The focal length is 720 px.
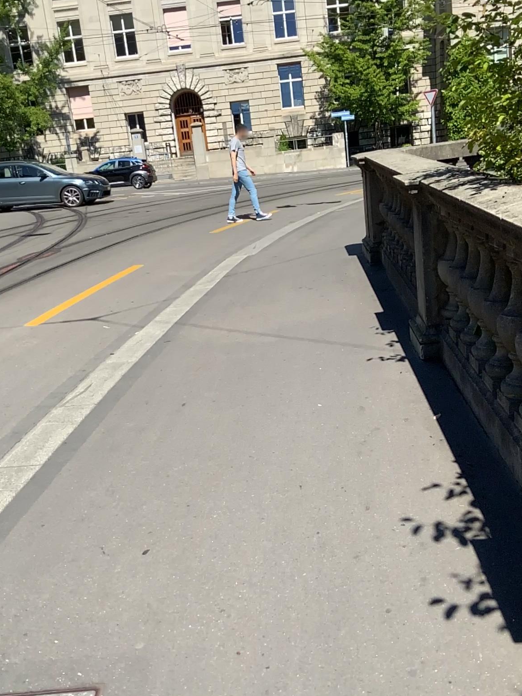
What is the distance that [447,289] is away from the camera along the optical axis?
159 inches

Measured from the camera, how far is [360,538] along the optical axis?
2.53 meters

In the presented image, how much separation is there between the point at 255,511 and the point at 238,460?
49cm

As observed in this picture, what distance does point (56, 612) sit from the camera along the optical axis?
2.38 m

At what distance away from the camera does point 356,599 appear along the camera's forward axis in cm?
221

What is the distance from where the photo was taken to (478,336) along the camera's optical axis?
354 centimetres

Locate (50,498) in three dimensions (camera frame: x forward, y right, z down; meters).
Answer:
(3.17, -0.92, 0.66)

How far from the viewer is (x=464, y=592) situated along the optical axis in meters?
2.16

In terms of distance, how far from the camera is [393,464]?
10.0 ft

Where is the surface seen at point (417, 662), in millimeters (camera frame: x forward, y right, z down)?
(1914, 422, 850)

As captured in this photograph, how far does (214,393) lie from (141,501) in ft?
4.12

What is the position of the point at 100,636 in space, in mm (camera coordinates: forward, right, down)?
(2231, -496, 892)

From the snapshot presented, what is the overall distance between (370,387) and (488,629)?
209 centimetres

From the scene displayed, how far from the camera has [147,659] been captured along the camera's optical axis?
6.88 feet

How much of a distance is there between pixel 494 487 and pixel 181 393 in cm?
211

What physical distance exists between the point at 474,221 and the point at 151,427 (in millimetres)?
1956

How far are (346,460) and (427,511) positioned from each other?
1.88ft

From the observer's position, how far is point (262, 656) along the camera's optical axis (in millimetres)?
2039
